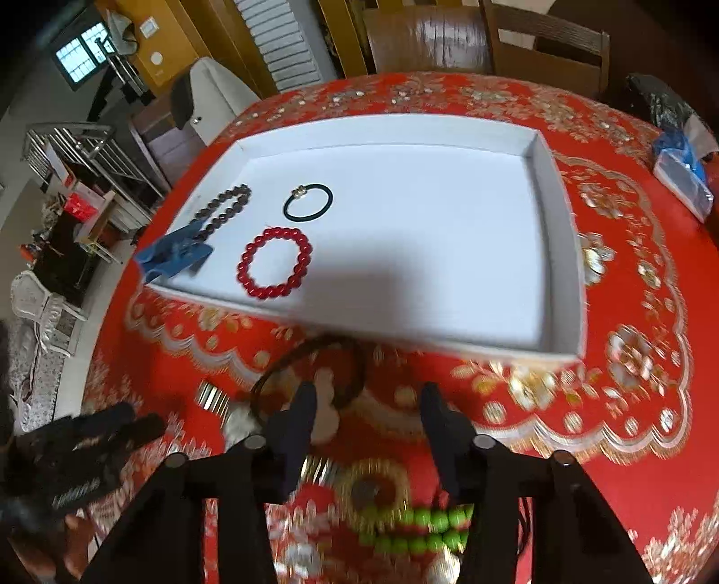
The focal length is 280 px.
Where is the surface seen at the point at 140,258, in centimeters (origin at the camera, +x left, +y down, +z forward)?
(19.3, -5.3, 18.0)

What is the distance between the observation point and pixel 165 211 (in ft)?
1.028

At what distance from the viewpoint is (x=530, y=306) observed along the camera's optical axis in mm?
148

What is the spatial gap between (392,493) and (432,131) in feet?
0.957

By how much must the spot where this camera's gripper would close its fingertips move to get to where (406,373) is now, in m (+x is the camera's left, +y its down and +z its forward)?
(-0.024, -0.006, 0.025)

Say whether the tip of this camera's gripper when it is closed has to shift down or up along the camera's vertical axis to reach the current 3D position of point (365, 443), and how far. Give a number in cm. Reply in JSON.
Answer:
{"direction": "down", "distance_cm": 3.3}

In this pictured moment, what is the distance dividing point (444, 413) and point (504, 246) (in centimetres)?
12.9

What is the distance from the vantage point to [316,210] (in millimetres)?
216

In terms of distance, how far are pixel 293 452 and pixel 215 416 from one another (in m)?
0.125

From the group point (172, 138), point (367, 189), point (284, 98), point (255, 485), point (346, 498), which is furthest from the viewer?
point (172, 138)

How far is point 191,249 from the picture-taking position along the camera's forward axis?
0.688 ft

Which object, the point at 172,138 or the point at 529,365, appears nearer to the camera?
the point at 529,365

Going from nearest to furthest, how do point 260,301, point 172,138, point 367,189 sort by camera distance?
1. point 260,301
2. point 367,189
3. point 172,138

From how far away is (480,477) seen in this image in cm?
6.5

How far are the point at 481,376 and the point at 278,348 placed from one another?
0.421 feet

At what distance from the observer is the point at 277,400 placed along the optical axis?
0.164m

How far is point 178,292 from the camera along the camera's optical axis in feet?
0.611

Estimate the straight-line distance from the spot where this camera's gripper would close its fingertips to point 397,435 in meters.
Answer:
0.035

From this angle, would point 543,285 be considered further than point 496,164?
No

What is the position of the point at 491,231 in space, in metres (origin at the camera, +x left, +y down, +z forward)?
(-0.091, -0.062, 0.173)

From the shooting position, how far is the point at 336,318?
0.173 meters

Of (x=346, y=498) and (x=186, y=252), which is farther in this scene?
(x=186, y=252)

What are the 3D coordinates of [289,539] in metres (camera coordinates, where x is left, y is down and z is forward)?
(0.045, 0.136, 0.126)

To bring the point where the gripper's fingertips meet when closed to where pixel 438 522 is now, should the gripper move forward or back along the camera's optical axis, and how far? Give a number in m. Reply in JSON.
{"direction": "back", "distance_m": 0.019}

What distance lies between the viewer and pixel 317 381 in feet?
0.535

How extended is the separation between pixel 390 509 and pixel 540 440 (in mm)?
90

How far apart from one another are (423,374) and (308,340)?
0.246ft
